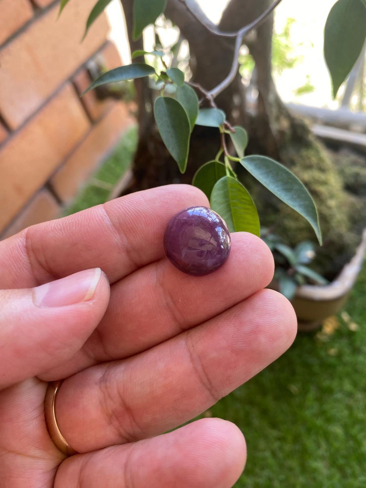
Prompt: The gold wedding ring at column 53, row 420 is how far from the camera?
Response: The camera sees the gold wedding ring at column 53, row 420 at a depth of 136 millimetres.

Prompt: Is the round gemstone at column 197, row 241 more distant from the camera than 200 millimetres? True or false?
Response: False.

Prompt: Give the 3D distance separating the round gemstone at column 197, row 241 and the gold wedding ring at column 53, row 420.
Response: The Euclidean distance from the round gemstone at column 197, row 241 to the gold wedding ring at column 53, row 420 measures 67 millimetres.

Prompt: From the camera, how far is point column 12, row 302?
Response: Judging by eye, point column 12, row 302 is 115 millimetres from the camera.

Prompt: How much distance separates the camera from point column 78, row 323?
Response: Relative to the camera, point column 78, row 323 sits at a depth of 117 millimetres.

